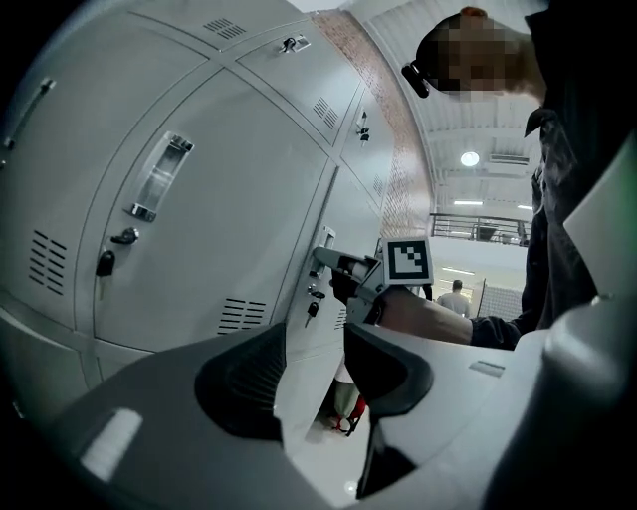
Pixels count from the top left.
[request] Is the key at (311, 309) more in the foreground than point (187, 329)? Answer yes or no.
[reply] no
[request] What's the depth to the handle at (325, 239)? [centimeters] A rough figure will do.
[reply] 31
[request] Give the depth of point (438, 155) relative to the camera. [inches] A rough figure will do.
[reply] 145
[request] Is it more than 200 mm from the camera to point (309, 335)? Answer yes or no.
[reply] yes
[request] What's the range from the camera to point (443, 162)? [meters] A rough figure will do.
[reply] 3.79
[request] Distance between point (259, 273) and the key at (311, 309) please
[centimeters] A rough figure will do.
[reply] 14
